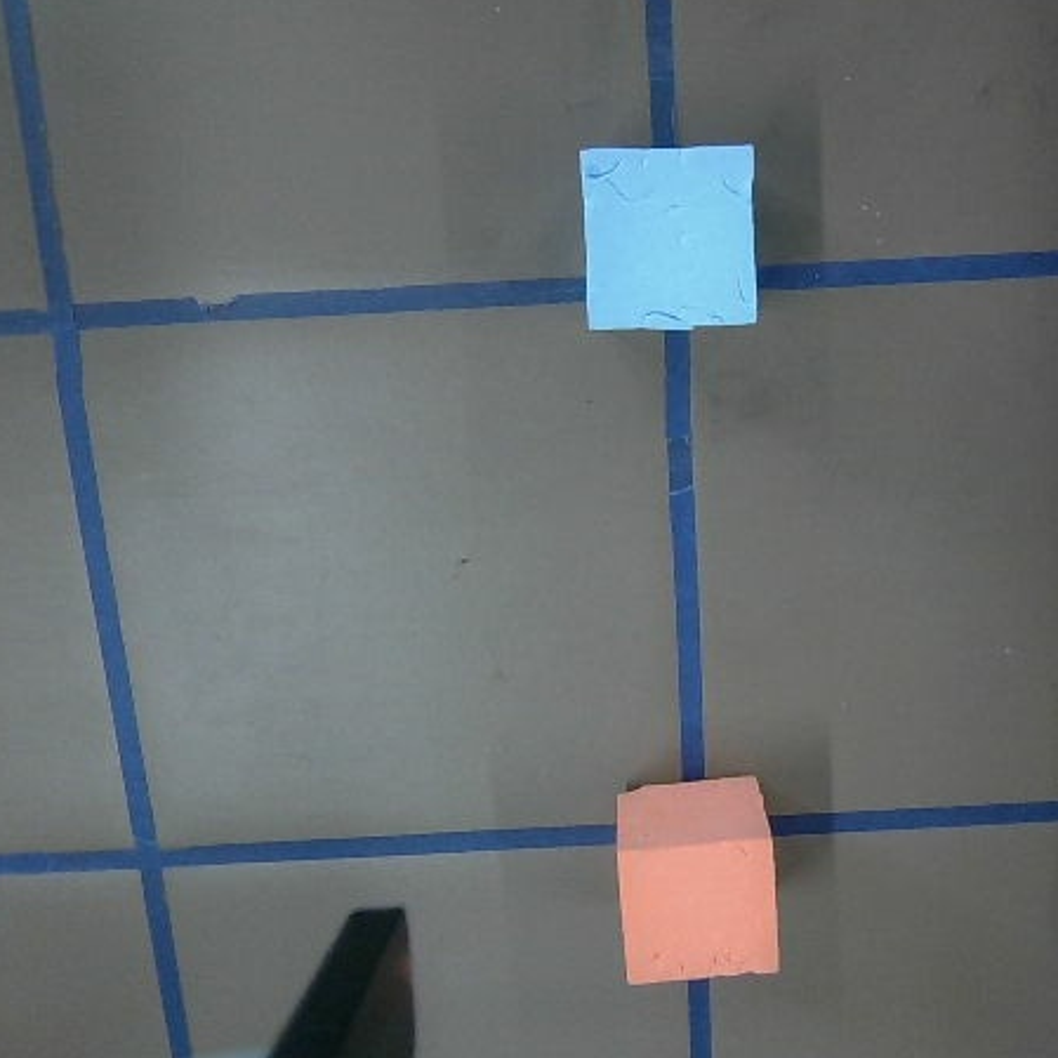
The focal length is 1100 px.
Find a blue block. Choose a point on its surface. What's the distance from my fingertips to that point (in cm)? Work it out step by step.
Where the fingertips would meet: pixel (735, 927), depth ≈ 16.0 cm
Blue block: pixel (668, 215), depth ≈ 37.4 cm
Forward = object depth - fingertip depth = 37.4 - 16.0 = 21.4 cm
Right of the fingertips ≈ -0.7 cm
Down from the fingertips ≈ -16.6 cm
Distance = √(forward² + right² + down²) = √(21.4² + (-0.7)² + (-16.6)²) = 27.1 cm
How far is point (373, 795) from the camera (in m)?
0.48
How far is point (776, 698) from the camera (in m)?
0.47
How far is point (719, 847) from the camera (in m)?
0.42
